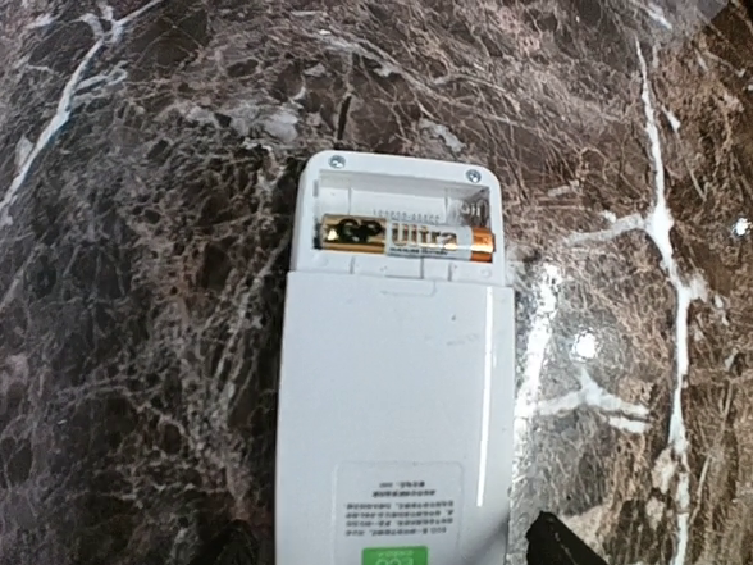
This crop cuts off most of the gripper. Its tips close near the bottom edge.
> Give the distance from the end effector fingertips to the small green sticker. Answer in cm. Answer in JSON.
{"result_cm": 0.6}
